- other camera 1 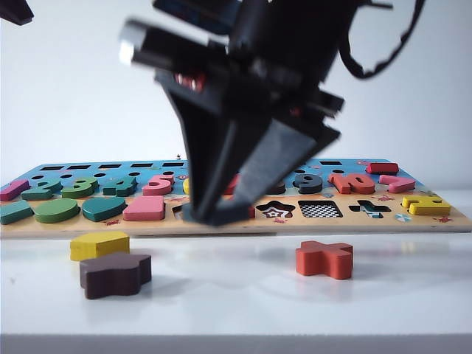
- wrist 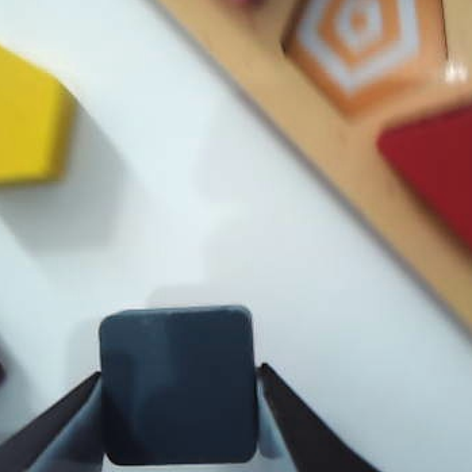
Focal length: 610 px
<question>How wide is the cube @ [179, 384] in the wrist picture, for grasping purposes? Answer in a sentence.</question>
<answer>A grasp on the cube @ [179, 384] in the wrist picture requires a jaw opening of about 3.1 cm.</answer>
